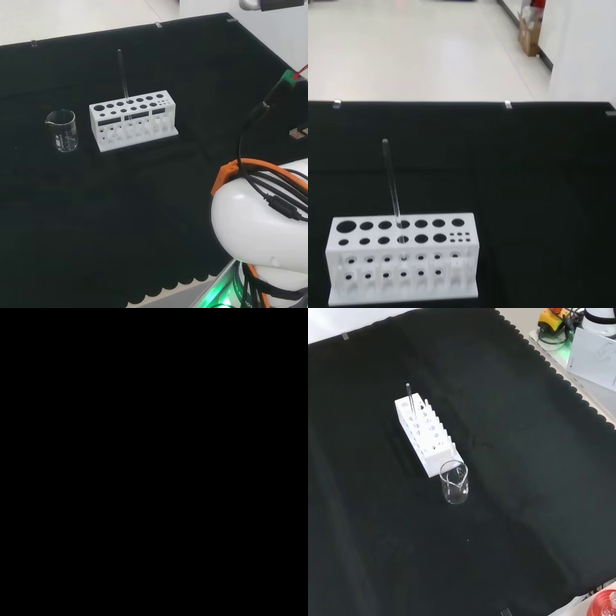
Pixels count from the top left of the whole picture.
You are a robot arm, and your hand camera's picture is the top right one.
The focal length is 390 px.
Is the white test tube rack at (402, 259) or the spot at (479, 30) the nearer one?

Should be the white test tube rack at (402, 259).

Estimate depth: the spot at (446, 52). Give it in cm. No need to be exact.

Roughly 363 centimeters from the viewpoint.

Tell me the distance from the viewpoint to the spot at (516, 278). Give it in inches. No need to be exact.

Its depth is about 26 inches.

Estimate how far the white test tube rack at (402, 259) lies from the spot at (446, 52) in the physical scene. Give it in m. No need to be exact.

Straight line: 3.20 meters.

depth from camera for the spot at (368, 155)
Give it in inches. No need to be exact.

Looks like 36 inches.

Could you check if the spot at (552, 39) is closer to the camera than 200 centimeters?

No

